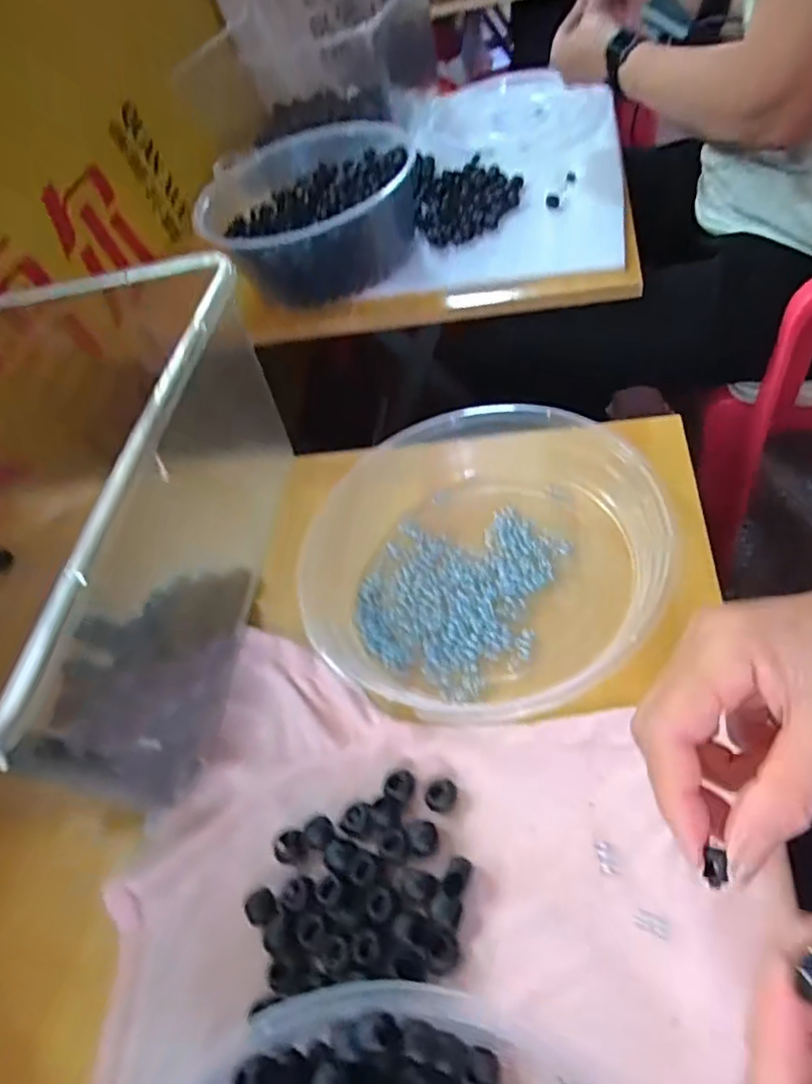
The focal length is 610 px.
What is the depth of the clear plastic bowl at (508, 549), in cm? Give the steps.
Endpoints: (297, 565), (672, 565)
Physical size ≈ 22.0 cm
Size in pixels = 672 - 297 = 375 px
Distance from the camera = focal length * physical size / size in pixels = 610 * 22.0 / 375 = 35.8 cm
